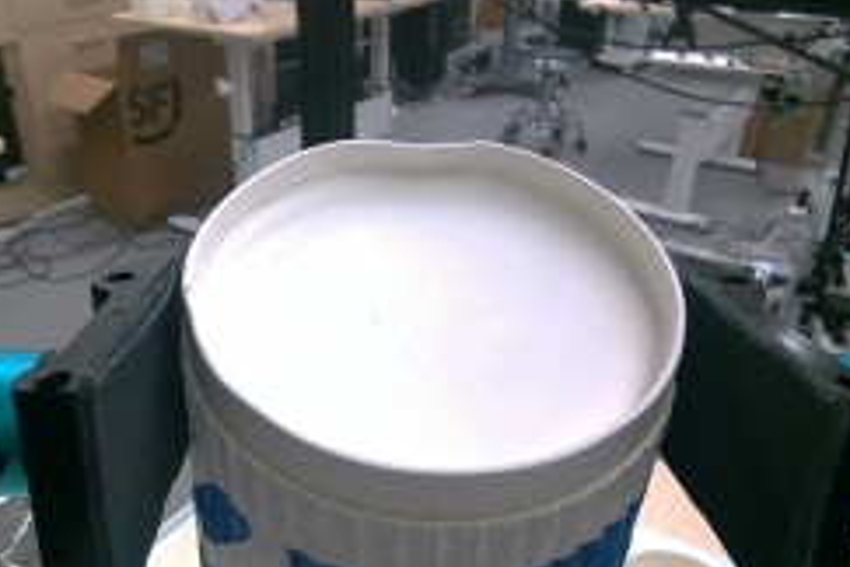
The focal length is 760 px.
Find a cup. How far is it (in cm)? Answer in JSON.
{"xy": [431, 456], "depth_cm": 7.5}
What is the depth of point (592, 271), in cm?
9.4
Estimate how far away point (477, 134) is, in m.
3.53
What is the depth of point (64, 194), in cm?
284.6
